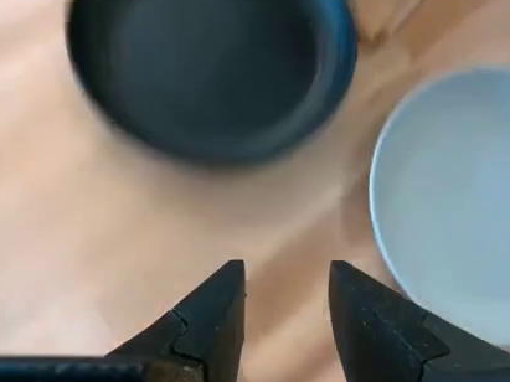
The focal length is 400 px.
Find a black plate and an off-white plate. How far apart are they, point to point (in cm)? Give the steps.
Black plate: at (212, 62), depth ≈ 28.5 cm
Off-white plate: at (499, 207), depth ≈ 30.3 cm
Offset in the image plane ≈ 23.9 cm
Depth offset = 30.3 − 28.5 = 1.8 cm
Distance = √(offset in the image plane² + depth offset²) = √(23.9² + 1.8²) = 24.0 cm
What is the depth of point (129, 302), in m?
0.263
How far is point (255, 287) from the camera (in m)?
0.275
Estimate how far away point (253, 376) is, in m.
0.267
